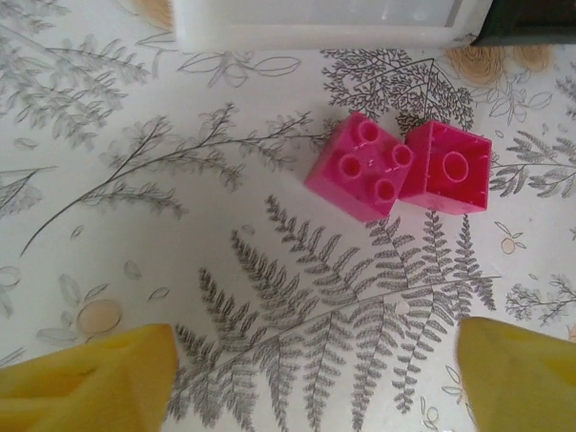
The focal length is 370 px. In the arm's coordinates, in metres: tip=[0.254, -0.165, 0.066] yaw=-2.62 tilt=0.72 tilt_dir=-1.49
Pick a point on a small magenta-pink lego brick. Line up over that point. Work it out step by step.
Small magenta-pink lego brick: at (360, 169)
Going straight down, the gripper lands at: (267, 318)
Gap right in the picture ≈ 0.029 m
Gap up in the picture ≈ 0.054 m
Picture right, in the arm's axes = (cos(yaw), sin(yaw)) = (cos(-2.62), sin(-2.62)) = (-0.867, -0.498)
Picture up, in the arm's axes = (-sin(yaw), cos(yaw)) = (0.498, -0.867)
Move = gap right · picture right + gap up · picture up = 0.029 · (-0.867, -0.498) + 0.054 · (0.498, -0.867) = (0.002, -0.061) m
New position = tip + move = (0.254, -0.165) + (0.002, -0.061) = (0.256, -0.226) m
Distance to move = √(0.002² + (-0.061)²) = 0.061 m
Lined up before moving (within 0.02 m)? 0.061 ≥ 0.02, so no
